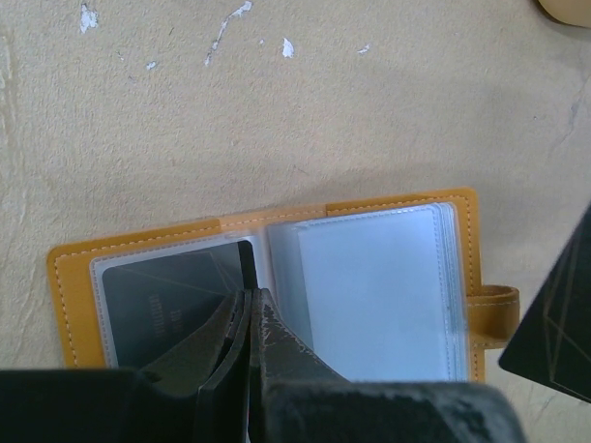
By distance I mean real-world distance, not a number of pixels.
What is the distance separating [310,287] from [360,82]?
0.294ft

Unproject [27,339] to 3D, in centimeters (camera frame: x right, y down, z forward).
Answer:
(-8.4, 3.7, 12.4)

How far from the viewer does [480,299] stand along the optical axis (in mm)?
163

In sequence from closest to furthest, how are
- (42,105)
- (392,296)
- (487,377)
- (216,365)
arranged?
1. (216,365)
2. (42,105)
3. (392,296)
4. (487,377)

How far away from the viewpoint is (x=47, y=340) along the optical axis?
127mm

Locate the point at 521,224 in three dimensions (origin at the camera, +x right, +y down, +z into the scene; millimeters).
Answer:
(124, 2, 234)

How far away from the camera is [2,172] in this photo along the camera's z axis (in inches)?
4.68

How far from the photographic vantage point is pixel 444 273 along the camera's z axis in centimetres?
15.9

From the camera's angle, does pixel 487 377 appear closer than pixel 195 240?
No

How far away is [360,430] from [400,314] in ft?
0.438

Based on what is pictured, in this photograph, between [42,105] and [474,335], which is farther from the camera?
[474,335]

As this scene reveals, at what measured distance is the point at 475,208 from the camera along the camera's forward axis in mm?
167

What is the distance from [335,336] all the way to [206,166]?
3.09 inches

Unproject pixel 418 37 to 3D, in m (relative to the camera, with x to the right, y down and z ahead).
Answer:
(0.055, -0.083, 0.192)

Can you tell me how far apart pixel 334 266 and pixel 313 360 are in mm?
73

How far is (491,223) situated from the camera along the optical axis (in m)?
0.222

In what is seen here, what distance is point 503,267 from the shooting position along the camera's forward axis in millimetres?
228

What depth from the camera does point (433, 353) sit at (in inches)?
6.31

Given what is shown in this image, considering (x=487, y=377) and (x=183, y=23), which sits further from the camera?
(x=487, y=377)

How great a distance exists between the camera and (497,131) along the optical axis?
8.66 inches

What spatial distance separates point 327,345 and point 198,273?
0.182 ft

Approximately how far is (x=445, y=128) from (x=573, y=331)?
0.107m

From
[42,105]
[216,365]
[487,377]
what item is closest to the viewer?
[216,365]
